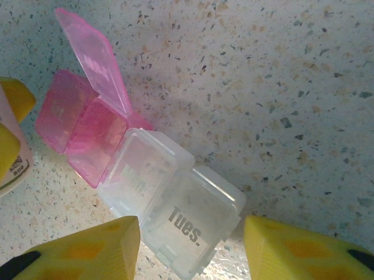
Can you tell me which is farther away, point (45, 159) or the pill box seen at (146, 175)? point (45, 159)
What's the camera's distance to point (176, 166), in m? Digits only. 0.089
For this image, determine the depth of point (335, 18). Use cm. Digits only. 8.5
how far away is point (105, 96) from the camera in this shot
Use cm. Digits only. 10.9
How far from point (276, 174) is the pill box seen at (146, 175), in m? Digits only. 0.054
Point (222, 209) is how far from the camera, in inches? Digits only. 3.3
